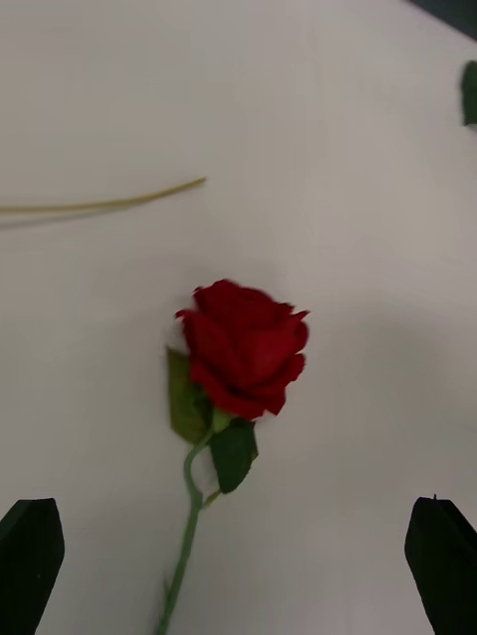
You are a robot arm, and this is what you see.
Guess how far the bare stem located at (98,204) is from the lens. Reply in plain English. -> Relative to the camera, the bare stem located at (98,204) sits at a depth of 24.5 centimetres.
Depth to the spot at (34,270), please. Reply in plain English. -> Measured from the camera, the spot at (34,270) is 22.3 centimetres away.
Work out how far the spot at (339,120) is from the camera's viewpoint. Reply in plain English. -> The z-distance from the camera to the spot at (339,120) is 36.2 centimetres.
depth of the spot at (402,348)
Reply in plain English. -> The camera sees the spot at (402,348) at a depth of 38.2 centimetres.
For the spot at (374,615) and the spot at (27,205), how much farther from the camera is the first? Reply in plain English. -> The distance from the camera to the spot at (374,615) exceeds that to the spot at (27,205) by 11.4 centimetres.
If you measured straight from the bare stem located at (98,204) to the spot at (34,270) with a ruler, what would you get? Reply in plain English. -> Measured point to point, the bare stem located at (98,204) and the spot at (34,270) are 5.7 centimetres apart.
What's the straight distance from the spot at (339,120) over to the spot at (374,615)? Reply in plain English. -> In the real scene, the spot at (339,120) and the spot at (374,615) are separated by 44.8 centimetres, point to point.
What's the distance to the spot at (357,497) from the camera position? Reply in plain English. -> The camera is separated from the spot at (357,497) by 33.7 centimetres.
